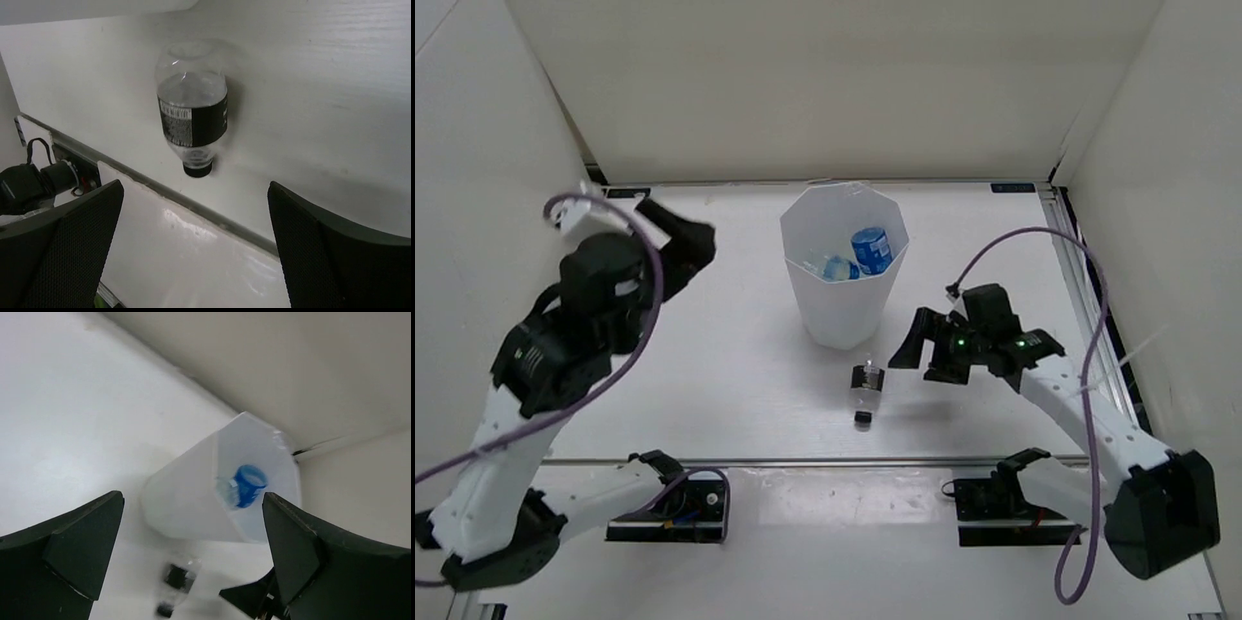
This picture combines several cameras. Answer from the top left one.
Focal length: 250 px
Question: Say whether the black-labelled bottle near x=191, y=106 is less than 10 centimetres from the pincer tips. Return a boolean.
Answer: true

